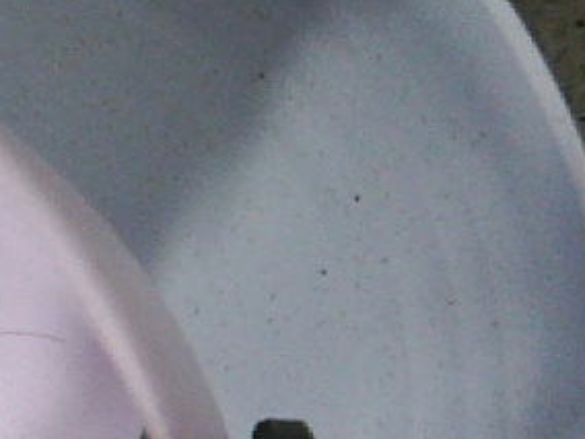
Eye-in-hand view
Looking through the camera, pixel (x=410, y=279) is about 16.4 centimeters away.
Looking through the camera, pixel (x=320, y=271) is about 16.6 centimeters away.
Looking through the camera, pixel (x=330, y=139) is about 16.6 centimeters away.
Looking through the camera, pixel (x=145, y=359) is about 9.7 centimeters away.
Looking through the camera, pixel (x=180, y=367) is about 10.7 centimeters away.
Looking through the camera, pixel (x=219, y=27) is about 16.9 centimeters away.
